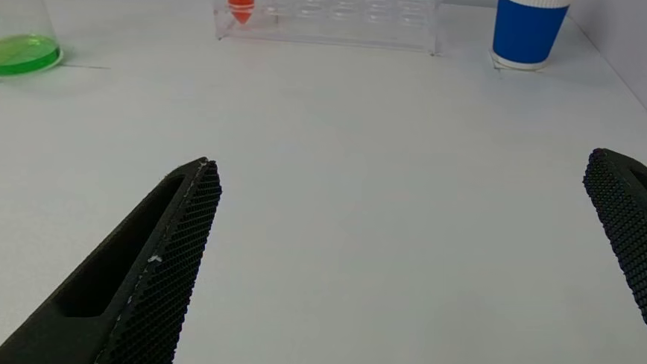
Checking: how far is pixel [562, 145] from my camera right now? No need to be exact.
About 0.38 metres from the camera.
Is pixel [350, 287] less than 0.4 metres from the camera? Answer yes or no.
yes
